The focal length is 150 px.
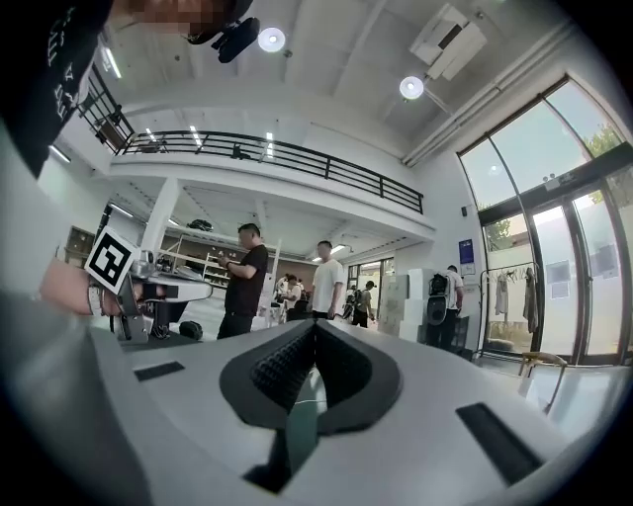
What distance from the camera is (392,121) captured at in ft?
10.873

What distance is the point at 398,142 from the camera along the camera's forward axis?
11.806 feet

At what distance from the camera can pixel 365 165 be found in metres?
3.225

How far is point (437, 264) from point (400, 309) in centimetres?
130.0

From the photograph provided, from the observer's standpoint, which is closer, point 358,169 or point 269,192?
point 269,192

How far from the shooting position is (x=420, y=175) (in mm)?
3467

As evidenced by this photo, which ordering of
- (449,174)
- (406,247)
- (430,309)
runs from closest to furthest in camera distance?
(430,309)
(449,174)
(406,247)

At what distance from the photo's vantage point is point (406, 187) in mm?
3235

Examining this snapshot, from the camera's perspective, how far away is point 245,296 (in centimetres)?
126.2

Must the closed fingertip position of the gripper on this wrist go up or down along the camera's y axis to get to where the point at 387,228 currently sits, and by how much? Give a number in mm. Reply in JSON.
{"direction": "up", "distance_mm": 435}

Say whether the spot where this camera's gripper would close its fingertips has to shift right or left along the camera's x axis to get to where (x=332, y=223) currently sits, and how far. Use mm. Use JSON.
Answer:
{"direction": "right", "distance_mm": 359}

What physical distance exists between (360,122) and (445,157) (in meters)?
2.441

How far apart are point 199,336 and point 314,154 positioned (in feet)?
12.472

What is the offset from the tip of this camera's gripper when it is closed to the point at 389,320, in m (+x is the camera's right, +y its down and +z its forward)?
(1.726, 1.704, 3.107)

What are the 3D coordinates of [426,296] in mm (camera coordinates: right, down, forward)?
(2213, 995, 2576)

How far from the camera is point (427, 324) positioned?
2296 mm

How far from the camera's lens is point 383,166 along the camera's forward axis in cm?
341.4

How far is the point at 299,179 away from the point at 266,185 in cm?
51.0

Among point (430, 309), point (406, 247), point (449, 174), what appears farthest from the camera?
point (406, 247)

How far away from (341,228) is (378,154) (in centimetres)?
232.5

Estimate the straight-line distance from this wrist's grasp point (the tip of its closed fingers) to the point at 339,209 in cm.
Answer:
239.1

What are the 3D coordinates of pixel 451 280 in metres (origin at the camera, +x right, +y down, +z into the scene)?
(2.089, 0.501, 1.857)

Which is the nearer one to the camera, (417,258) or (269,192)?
(269,192)

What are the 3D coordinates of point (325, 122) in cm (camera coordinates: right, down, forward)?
(19.5, -320.8, 312.3)

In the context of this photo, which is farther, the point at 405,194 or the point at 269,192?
the point at 405,194

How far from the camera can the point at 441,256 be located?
2650 mm

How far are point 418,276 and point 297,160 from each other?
3.392 metres
